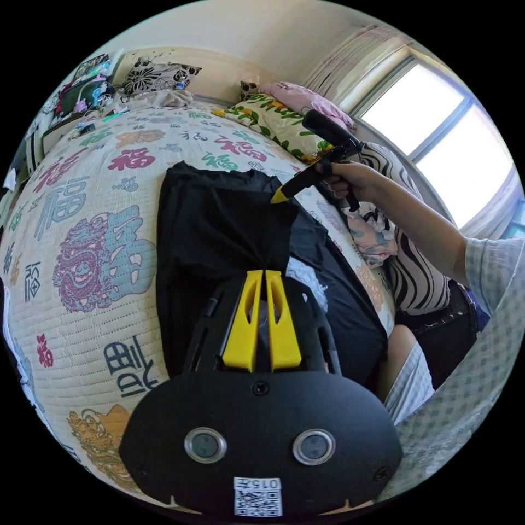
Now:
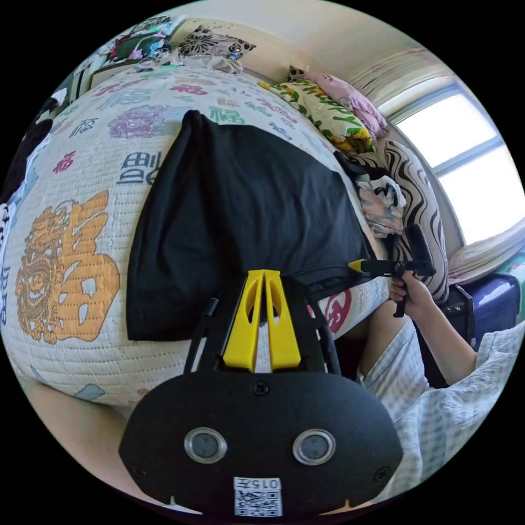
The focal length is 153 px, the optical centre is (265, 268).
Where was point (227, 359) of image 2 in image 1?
on the gripper
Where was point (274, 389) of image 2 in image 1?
on the gripper
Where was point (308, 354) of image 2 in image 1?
on the gripper
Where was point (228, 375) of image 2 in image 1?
on the gripper
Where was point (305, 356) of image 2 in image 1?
on the gripper
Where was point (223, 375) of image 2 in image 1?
on the gripper
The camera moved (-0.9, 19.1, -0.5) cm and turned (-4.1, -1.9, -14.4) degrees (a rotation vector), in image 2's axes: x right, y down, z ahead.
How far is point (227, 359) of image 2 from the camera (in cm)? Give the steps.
In image 1: it moves with the camera, so can't triangulate
Depth ≈ 6.1 cm
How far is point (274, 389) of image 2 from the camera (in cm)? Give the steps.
In image 1: it moves with the camera, so can't triangulate
Depth ≈ 4.5 cm
